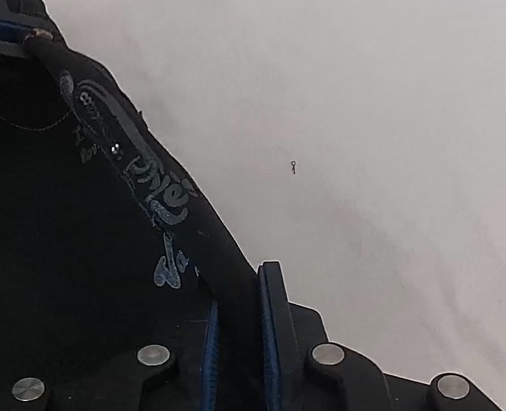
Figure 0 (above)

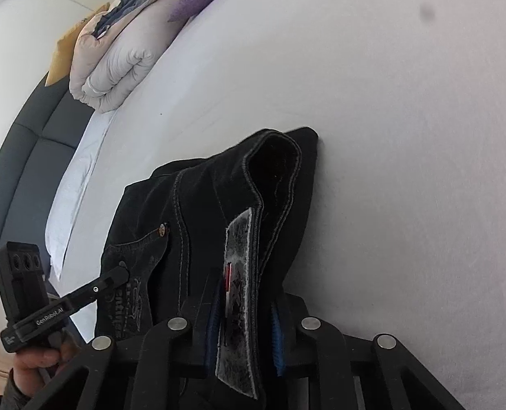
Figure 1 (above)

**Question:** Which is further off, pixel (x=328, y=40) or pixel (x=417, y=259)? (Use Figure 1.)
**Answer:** pixel (x=328, y=40)

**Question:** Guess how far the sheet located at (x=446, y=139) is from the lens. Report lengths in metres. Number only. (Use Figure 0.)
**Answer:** 0.225

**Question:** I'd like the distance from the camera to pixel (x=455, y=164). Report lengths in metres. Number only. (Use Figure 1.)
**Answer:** 0.106

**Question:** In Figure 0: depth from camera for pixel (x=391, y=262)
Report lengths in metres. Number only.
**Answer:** 0.198

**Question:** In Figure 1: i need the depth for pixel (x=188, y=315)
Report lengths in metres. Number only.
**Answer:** 0.088

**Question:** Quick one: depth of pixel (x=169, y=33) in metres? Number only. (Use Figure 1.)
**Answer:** 0.871

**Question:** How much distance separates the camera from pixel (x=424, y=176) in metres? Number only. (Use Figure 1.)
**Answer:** 0.117

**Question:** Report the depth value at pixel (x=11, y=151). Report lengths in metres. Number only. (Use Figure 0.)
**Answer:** 0.203

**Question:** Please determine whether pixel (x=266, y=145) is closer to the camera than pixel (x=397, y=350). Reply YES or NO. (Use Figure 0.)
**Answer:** NO

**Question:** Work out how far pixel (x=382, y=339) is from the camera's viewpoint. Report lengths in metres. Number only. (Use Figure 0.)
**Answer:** 0.183

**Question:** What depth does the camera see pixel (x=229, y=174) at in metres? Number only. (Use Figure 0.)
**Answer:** 0.220

